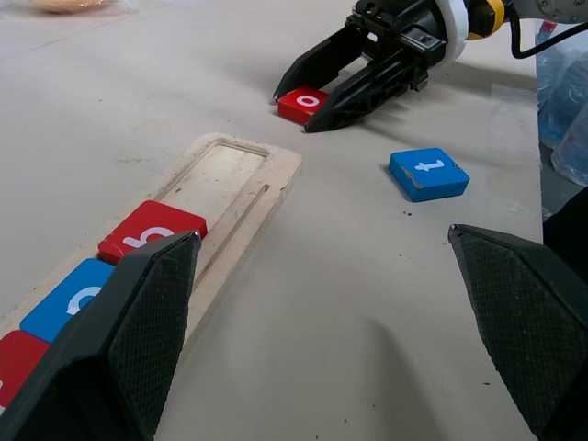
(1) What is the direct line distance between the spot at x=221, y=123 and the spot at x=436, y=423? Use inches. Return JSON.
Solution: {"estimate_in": 7.3}
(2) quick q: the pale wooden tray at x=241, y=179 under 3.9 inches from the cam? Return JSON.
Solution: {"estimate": false}
